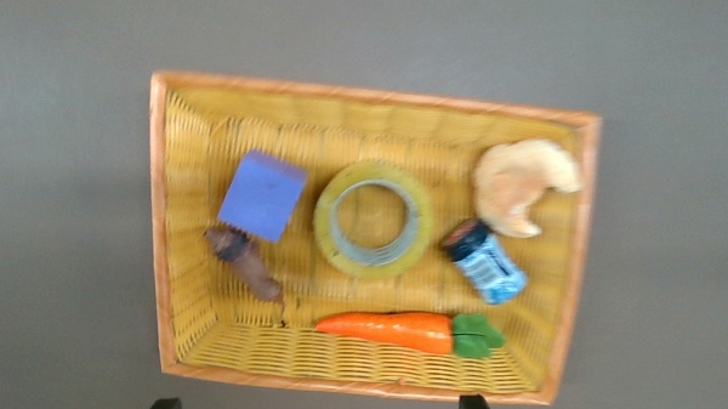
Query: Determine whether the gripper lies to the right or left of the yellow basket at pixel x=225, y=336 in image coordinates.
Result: Right
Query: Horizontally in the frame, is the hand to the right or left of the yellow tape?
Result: Left
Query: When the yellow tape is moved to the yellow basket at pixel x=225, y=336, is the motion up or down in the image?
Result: Down
